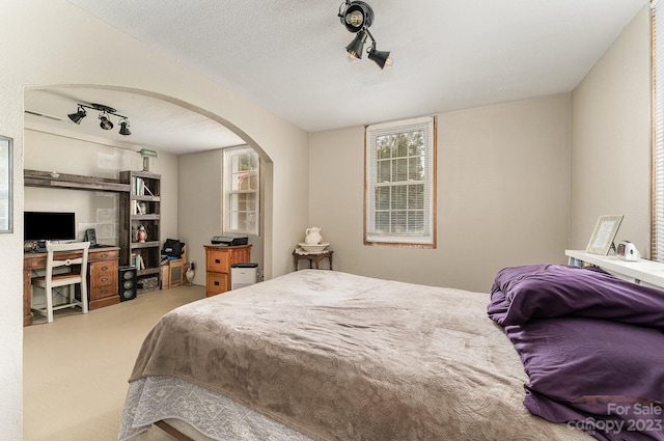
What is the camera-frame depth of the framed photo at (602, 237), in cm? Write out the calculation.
Opposite edges: (612, 215), (596, 254)
Physical size parallel to the image plane ≈ 29.5 cm
Apparent size = √((612 - 596)² + (254 - 215)²) = 42 px
Focal length ≈ 270 px
Distance = focal length × physical size / apparent size = 270 × 29.5 / 42 = 189.6 cm
